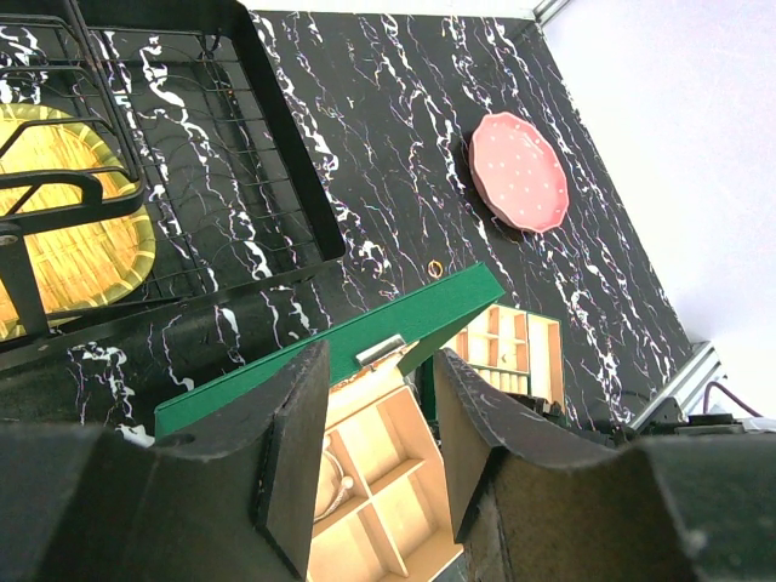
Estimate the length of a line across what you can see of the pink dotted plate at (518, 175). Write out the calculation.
True size: about 19.3 cm
Edge pixels: (488, 115), (545, 230)
Apparent size = sqrt((545 - 488)^2 + (230 - 115)^2) = 128 px
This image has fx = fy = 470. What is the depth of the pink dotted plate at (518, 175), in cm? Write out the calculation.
Depth = focal length * true size / apparent size = 470 * 19.3 / 128 = 70.9 cm
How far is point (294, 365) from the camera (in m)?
0.119
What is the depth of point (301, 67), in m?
0.573
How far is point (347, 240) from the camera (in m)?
0.542
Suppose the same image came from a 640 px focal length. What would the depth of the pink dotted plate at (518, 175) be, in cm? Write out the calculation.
Depth = focal length * true size / apparent size = 640 * 19.3 / 128 = 96.5 cm
